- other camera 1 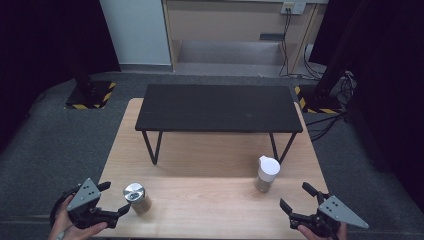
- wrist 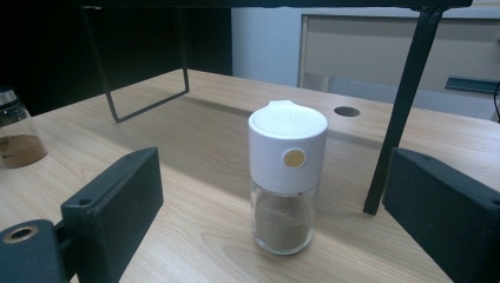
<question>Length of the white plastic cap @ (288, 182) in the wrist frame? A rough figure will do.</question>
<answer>96mm</answer>
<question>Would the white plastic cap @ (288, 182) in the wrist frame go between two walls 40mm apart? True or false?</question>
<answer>false</answer>
